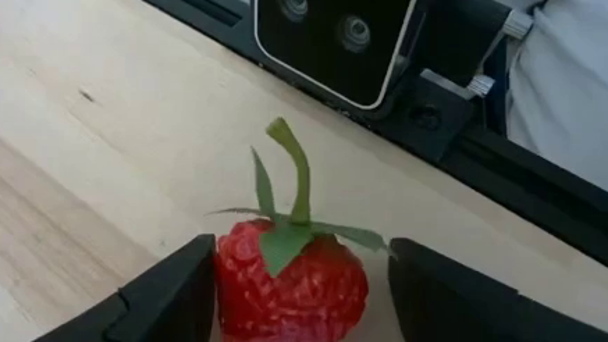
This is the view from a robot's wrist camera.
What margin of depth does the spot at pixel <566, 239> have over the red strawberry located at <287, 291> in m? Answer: 0.034
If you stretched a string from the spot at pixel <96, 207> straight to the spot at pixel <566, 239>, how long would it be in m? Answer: 0.122
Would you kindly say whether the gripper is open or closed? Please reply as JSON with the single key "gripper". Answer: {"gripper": "open"}
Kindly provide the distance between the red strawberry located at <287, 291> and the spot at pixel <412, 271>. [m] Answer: 0.027
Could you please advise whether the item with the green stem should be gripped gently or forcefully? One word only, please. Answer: Gently
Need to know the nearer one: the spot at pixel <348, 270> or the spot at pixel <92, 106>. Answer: spot at pixel <348, 270>
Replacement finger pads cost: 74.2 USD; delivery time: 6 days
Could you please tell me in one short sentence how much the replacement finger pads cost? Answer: The replacement finger pads cost 74.2 USD.
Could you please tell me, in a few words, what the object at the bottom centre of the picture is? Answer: A red strawberry
